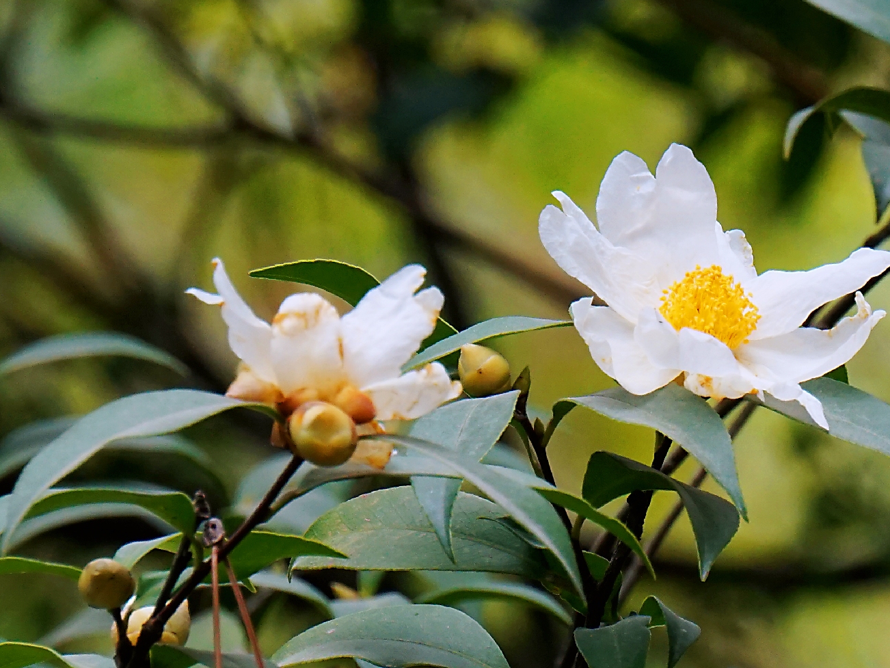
Operator: Work out whether the green leaf seen at (110, 429) or the flower center seen at (710, 306) is the more distant one.
Robot: The flower center
Operator: wondering how long the white flower seen at (698, 291) is
Robot: 70mm
Operator: Based on this photo, what's the distance between the flower center seen at (710, 306) and the seed pod seen at (169, 632)?
Robot: 129mm
